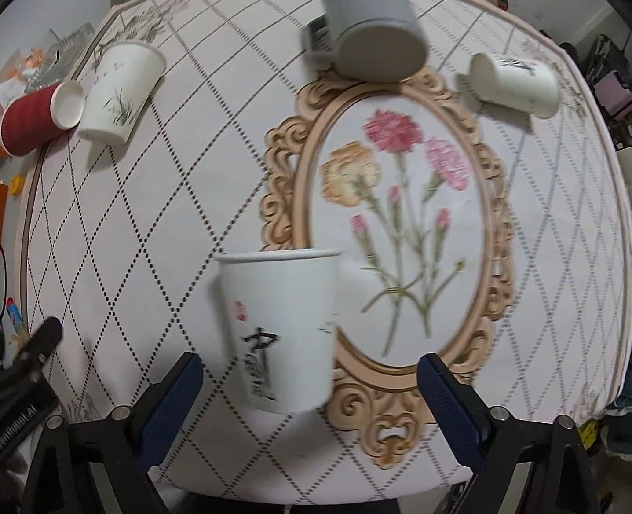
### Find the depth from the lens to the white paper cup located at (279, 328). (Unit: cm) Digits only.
12.3

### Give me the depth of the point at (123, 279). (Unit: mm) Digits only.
180

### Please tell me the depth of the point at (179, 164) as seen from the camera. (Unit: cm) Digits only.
19.0

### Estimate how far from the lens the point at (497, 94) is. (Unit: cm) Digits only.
17.9

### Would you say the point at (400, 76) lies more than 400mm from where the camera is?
No.

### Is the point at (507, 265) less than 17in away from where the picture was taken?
Yes.

